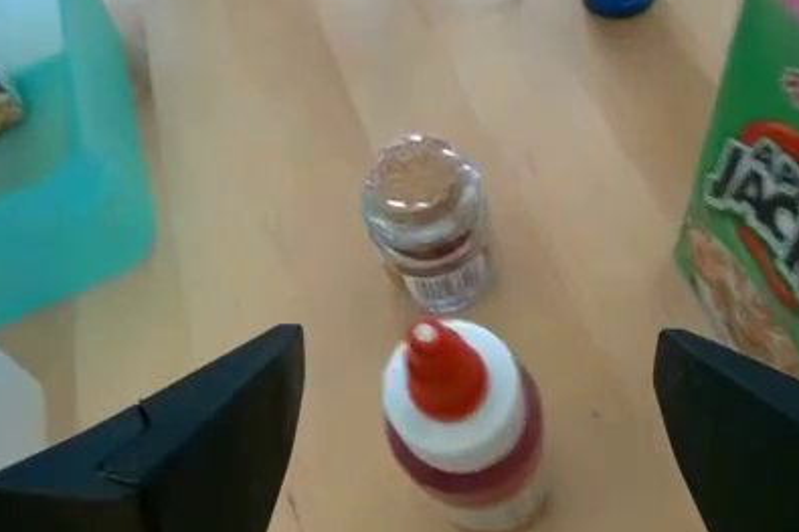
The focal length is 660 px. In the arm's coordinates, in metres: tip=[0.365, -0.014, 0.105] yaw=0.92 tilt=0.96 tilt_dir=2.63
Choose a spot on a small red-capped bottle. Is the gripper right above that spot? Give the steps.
Small red-capped bottle: at (462, 399)
Going straight down, the gripper lands at: (483, 378)
Gap right in the image ≈ -0.005 m
Gap up in the image ≈ -0.004 m
Image right, in the arm's axes = (cos(yaw), sin(yaw)) = (cos(0.92), sin(0.92)) = (0.606, 0.796)
Image up, in the arm's axes = (-sin(yaw), cos(yaw)) = (-0.796, 0.606)
Move = gap right · image right + gap up · image up = -0.005 · (0.606, 0.796) + (-0.004) · (-0.796, 0.606) = (0.000, -0.006) m
Target = tip + move = (0.365, -0.014) + (0.000, -0.006) = (0.365, -0.020) m
Distance to move = √(0.000² + (-0.006)²) = 0.006 m
Lined up (within 0.02 m)? 0.006 < 0.02, so yes
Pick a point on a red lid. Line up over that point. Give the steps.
Red lid: at (444, 363)
Going straight down, the gripper lands at: (483, 378)
Gap right in the image ≈ -0.006 m
Gap up in the image ≈ 0.000 m
Image right, in the arm's axes = (cos(yaw), sin(yaw)) = (cos(0.92), sin(0.92)) = (0.606, 0.796)
Image up, in the arm's axes = (-sin(yaw), cos(yaw)) = (-0.796, 0.606)
Move = gap right · image right + gap up · image up = -0.006 · (0.606, 0.796) + 0.000 · (-0.796, 0.606) = (-0.004, -0.005) m
Target = tip + move = (0.365, -0.014) + (-0.004, -0.005) = (0.361, -0.019) m
Distance to move = √((-0.004)² + (-0.005)²) = 0.006 m
Lined up already (within 0.02 m)? 0.006 < 0.02, so yes
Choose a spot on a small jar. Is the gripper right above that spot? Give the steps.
Small jar: at (421, 191)
Going straight down, the gripper lands at: (483, 378)
Gap right in the image ≈ -0.020 m
Gap up in the image ≈ 0.077 m
Image right, in the arm's axes = (cos(yaw), sin(yaw)) = (cos(0.92), sin(0.92)) = (0.606, 0.796)
Image up, in the arm's axes = (-sin(yaw), cos(yaw)) = (-0.796, 0.606)
Move = gap right · image right + gap up · image up = -0.020 · (0.606, 0.796) + 0.077 · (-0.796, 0.606) = (-0.073, 0.031) m
Target = tip + move = (0.365, -0.014) + (-0.073, 0.031) = (0.292, 0.017) m
Distance to move = √((-0.073)² + 0.031²) = 0.079 m
Lined up (within 0.02 m)? 0.079 ≥ 0.02, so no
